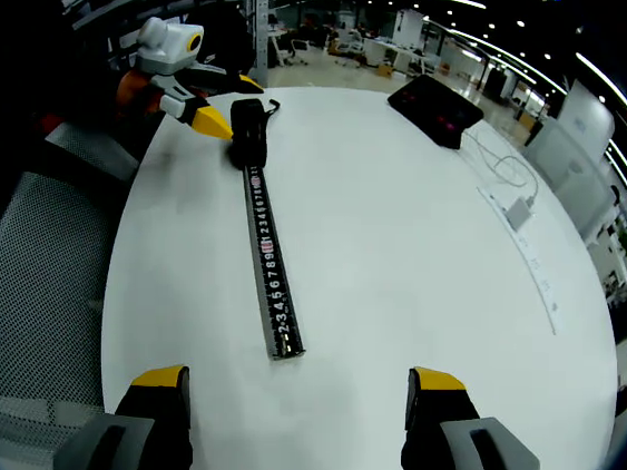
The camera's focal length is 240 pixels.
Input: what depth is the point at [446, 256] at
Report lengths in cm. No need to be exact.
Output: The camera is 25 cm from the point at [446, 256].
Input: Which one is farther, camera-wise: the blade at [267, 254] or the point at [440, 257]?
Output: My answer is the point at [440, 257].
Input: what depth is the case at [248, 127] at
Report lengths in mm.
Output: Somewhere near 274 mm.
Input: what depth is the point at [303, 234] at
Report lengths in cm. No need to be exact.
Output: It's about 24 cm away.
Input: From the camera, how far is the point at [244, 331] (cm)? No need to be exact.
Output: The point at [244, 331] sits about 18 cm away.
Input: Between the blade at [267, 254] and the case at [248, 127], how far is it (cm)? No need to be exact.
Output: 17 cm
